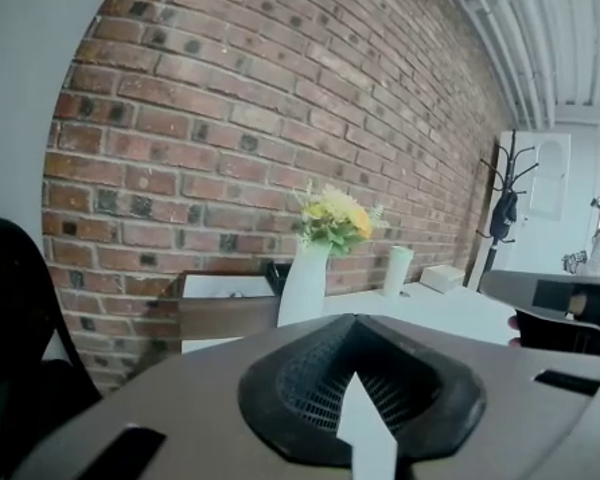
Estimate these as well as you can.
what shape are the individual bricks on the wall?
they're rectangular.
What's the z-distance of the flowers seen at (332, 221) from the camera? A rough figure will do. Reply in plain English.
The camera is separated from the flowers seen at (332, 221) by 348mm.
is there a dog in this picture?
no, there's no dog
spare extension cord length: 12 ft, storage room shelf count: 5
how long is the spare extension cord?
12 ft
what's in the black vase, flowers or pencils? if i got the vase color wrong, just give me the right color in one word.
white
